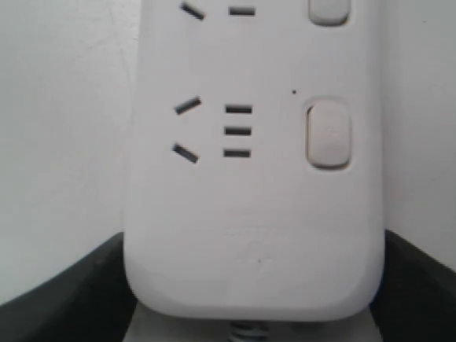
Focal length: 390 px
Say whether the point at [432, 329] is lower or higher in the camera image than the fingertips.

lower

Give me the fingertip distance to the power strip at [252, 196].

~3.1 centimeters

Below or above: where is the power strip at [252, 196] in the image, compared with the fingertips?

above

